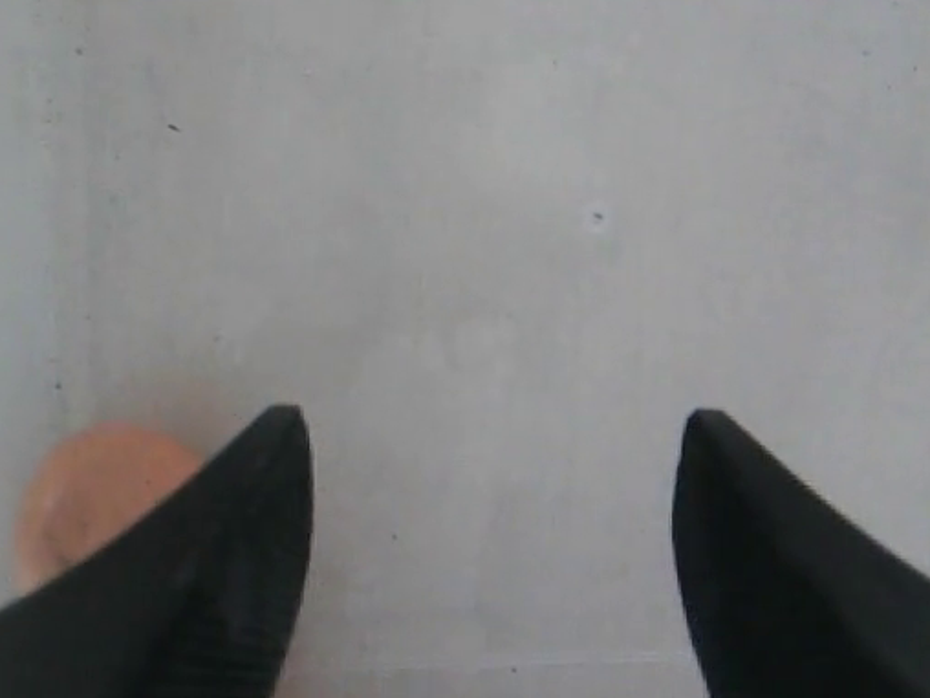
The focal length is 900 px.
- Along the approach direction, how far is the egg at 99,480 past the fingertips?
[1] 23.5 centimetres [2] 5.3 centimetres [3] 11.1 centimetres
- 2
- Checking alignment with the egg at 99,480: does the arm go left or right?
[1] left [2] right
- 1
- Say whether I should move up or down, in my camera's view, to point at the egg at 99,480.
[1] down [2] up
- 1
